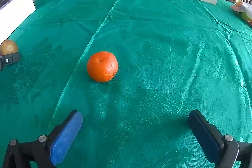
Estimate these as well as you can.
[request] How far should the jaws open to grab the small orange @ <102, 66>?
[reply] 3.3cm
